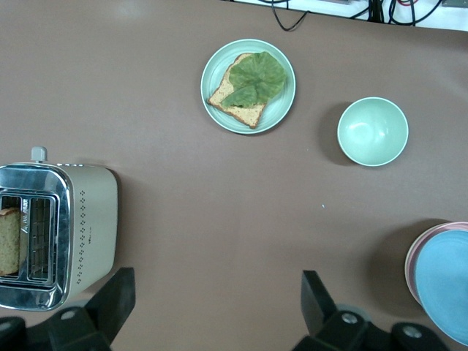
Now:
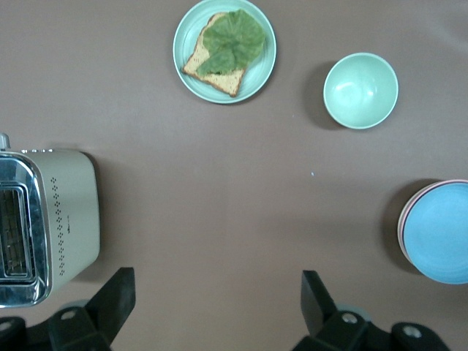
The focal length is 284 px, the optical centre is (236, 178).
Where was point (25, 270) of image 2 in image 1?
[46, 276]
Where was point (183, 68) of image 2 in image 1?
[209, 99]
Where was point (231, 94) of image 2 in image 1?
[251, 126]
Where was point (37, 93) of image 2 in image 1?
[74, 113]
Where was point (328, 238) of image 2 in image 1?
[335, 269]
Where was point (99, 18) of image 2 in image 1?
[137, 51]
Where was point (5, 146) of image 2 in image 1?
[43, 159]
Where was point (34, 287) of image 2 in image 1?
[51, 293]
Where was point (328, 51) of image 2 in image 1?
[344, 93]
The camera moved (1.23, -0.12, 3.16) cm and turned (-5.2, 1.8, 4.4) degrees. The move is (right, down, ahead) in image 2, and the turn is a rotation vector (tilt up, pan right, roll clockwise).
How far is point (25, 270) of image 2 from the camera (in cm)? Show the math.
Match in image 1: (46, 276)
Lens distortion: small
Without the rotation = (46, 276) rotated by (5.2, -1.8, -4.4) degrees = (46, 264)
Disparity in x = 46 − 25 = 21 px
Pixels from centre = 46 − 236 = -190 px
Depth = (focal length × move right − pixels from centre × move ahead) ÷ disparity = (284 × 1.23 − (-190) × 3.16) ÷ 21 = (349.32 − (-600.4)) ÷ 21 = 949.72 ÷ 21 = 45.2 cm
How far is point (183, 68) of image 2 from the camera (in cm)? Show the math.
Match in image 1: (209, 99)
Lens distortion: small
Without the rotation = (209, 99) rotated by (5.2, -1.8, -4.4) degrees = (192, 73)
Disparity in x = 192 − 183 = 9 px, too small to triangulate
Depth by eye ≈ 54.6 cm
